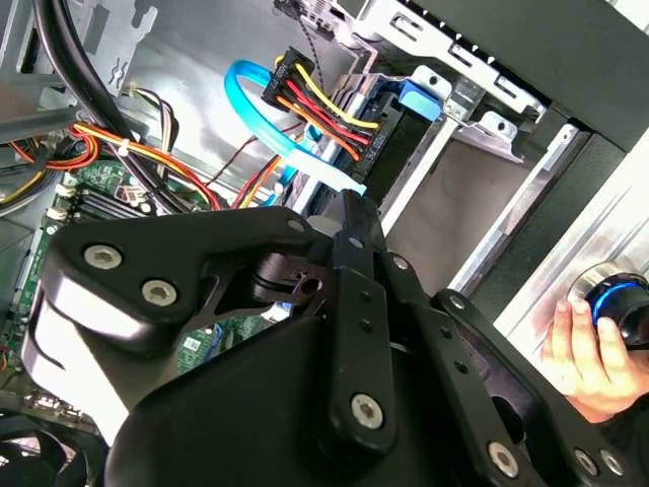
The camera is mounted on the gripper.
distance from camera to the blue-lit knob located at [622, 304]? 0.359 meters
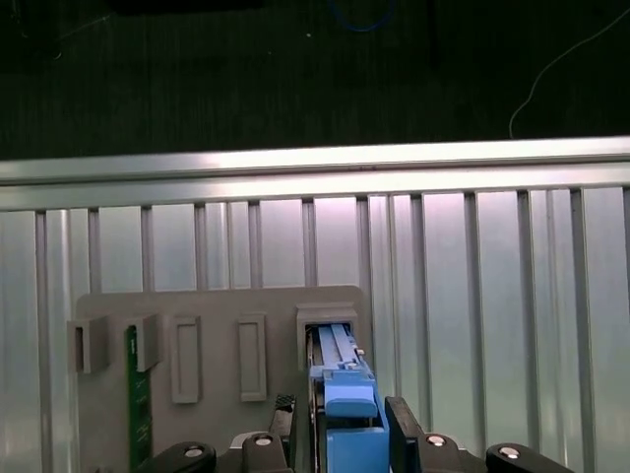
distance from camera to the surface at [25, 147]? 1.092 meters
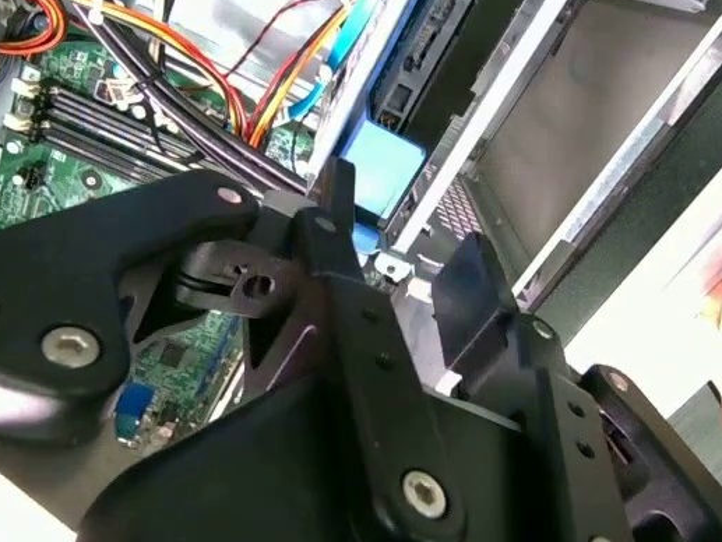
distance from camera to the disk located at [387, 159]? 0.171 meters
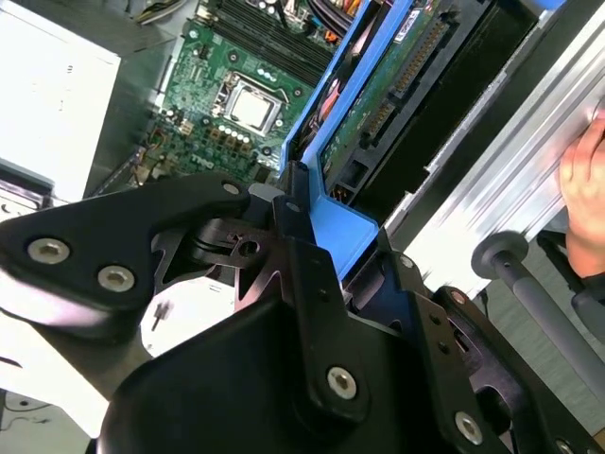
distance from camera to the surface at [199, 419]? 0.056 meters
